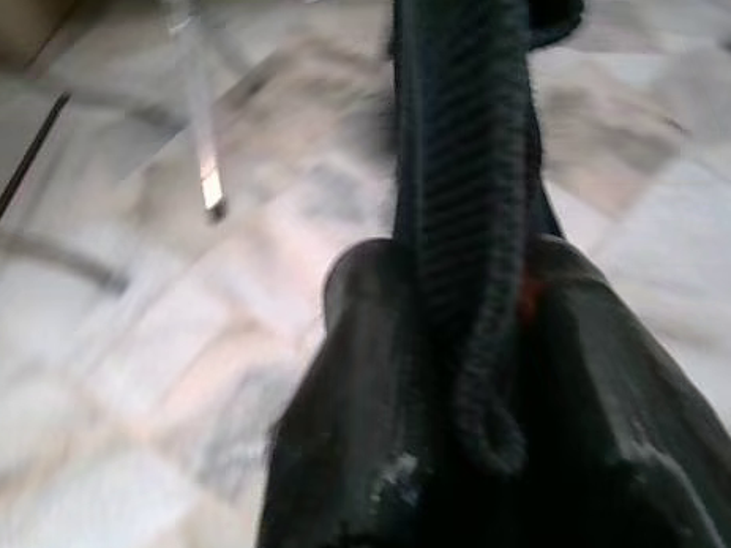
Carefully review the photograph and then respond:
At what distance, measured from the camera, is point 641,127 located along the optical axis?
3.906 feet

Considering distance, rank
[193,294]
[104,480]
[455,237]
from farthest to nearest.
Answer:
[193,294] → [104,480] → [455,237]

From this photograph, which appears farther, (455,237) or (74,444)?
(74,444)

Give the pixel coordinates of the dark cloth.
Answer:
[464, 165]

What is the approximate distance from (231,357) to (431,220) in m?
0.927

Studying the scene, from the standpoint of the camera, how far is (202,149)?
3.752 ft

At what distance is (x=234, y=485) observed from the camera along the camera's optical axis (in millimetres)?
829

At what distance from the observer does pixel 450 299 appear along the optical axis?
0.066 meters

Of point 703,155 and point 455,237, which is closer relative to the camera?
point 455,237

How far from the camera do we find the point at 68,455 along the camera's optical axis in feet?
2.905

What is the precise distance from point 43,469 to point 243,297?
377 mm

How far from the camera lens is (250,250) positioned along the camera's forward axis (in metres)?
1.108

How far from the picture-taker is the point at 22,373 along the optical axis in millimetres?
988

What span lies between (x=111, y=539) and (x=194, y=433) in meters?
0.166

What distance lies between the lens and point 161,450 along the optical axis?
2.866 ft

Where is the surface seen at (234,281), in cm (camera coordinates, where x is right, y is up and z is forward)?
(-21.7, -1.4, 106.1)

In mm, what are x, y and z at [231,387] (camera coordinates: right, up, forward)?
(-195, -166, 925)

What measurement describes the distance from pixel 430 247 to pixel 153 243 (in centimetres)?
115.0
